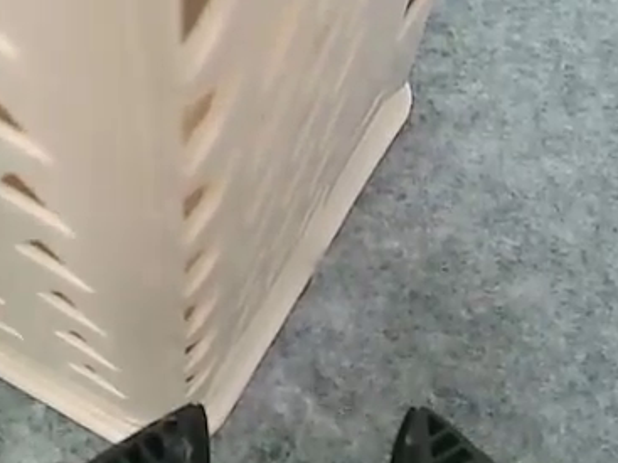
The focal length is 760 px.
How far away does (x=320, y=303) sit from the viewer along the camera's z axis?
18.4 cm

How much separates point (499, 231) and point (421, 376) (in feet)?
0.153

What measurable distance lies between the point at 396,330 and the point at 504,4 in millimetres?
120

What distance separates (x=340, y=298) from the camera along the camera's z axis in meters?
0.186

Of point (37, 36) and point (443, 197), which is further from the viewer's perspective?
point (443, 197)

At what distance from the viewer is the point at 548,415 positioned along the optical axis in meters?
0.176

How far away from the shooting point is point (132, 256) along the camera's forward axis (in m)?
0.100

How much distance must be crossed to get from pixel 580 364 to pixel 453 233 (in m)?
0.043

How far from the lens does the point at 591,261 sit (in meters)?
0.199

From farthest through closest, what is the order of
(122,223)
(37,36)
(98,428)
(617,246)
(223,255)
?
(617,246) > (98,428) > (223,255) > (122,223) > (37,36)

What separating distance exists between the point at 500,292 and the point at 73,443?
10.7 cm

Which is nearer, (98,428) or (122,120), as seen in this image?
(122,120)

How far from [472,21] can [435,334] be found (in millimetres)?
108

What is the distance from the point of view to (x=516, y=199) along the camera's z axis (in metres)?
0.207

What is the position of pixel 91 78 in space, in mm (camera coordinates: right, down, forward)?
(-21, -15, 74)

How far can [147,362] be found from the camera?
131 millimetres

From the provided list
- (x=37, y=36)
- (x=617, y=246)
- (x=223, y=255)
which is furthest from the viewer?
(x=617, y=246)

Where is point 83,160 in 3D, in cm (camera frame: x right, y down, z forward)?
(-2.5, -0.8, 8.4)

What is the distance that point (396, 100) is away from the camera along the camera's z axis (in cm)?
21.3

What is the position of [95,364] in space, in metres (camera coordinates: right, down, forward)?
(-0.039, 0.025, 0.137)

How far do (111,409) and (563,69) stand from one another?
0.163 metres

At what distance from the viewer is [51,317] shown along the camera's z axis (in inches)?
5.03

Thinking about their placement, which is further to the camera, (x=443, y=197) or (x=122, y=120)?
(x=443, y=197)
